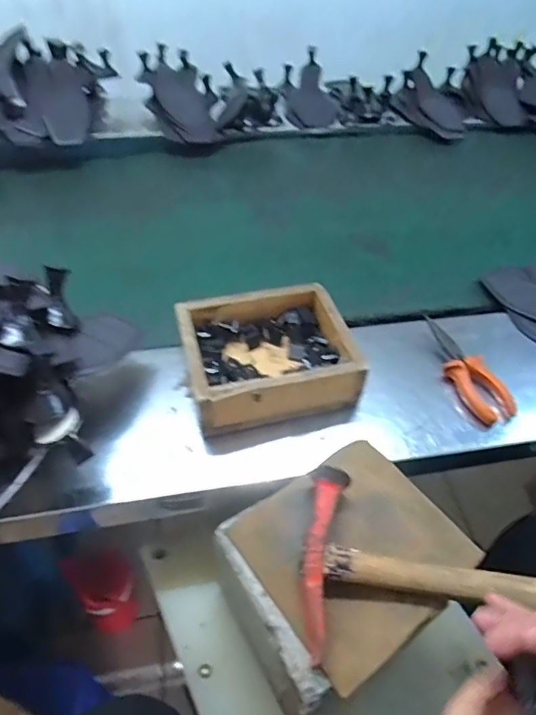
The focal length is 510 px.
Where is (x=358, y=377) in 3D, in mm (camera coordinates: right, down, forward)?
(94, 21, 530)

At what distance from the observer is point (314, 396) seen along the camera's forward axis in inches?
20.94

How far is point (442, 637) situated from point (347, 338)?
1.009ft

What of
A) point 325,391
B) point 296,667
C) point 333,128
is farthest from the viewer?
point 333,128

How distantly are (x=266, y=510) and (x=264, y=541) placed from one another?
26 millimetres

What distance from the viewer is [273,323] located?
0.616 metres

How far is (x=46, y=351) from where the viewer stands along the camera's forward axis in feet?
1.427

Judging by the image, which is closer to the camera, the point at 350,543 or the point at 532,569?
the point at 350,543

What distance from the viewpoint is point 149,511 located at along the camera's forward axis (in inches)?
19.61

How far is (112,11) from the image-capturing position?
1.580 m

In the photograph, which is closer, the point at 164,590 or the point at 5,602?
the point at 164,590

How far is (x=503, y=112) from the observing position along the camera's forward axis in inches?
44.48

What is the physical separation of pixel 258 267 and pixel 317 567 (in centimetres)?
55.4

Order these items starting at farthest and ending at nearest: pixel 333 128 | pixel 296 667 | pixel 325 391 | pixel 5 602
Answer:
pixel 333 128, pixel 5 602, pixel 325 391, pixel 296 667

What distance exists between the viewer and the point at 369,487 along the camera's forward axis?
45.9cm

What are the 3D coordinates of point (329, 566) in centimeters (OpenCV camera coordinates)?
(4.7, 16.1, 39.2)

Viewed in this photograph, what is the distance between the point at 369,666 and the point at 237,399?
24.9 centimetres

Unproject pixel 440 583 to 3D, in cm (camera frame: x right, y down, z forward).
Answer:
(13.4, 17.6, 39.4)

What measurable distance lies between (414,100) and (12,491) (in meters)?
1.108

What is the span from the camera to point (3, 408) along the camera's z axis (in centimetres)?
41.6

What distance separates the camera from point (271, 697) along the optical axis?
1.572ft

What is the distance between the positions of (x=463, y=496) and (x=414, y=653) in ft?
3.100

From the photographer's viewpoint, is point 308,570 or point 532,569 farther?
point 532,569
